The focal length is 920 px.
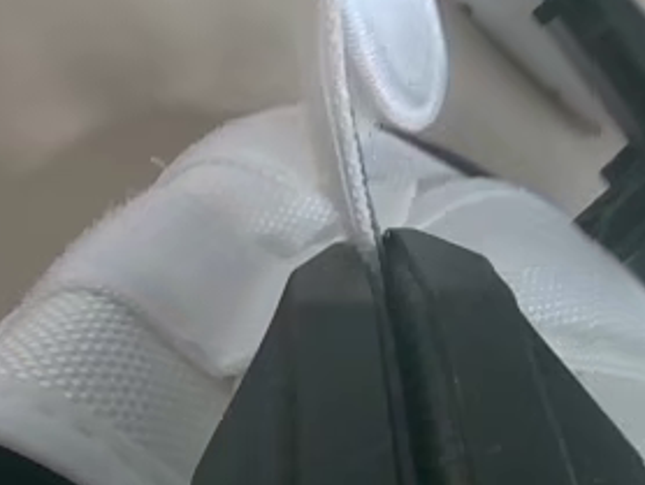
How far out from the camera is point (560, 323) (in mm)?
126

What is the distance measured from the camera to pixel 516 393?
6.7cm

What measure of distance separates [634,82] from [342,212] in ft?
0.464

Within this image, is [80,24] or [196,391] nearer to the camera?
[196,391]

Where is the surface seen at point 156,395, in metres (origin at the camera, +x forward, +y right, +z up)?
(0.095, -0.017, -0.016)

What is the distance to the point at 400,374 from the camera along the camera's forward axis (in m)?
0.071

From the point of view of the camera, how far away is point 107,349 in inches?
3.77

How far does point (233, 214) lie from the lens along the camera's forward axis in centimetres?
12.6

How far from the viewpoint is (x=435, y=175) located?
0.153 meters

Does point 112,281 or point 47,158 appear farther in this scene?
point 47,158

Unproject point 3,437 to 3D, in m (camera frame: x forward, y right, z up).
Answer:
(0.087, -0.031, -0.019)

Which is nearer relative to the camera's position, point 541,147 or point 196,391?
point 196,391

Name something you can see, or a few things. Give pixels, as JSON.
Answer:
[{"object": "thin strap", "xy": [356, 105]}]

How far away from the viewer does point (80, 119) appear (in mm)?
171

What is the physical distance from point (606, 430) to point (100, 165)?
4.71 inches

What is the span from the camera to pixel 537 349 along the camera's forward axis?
0.246ft
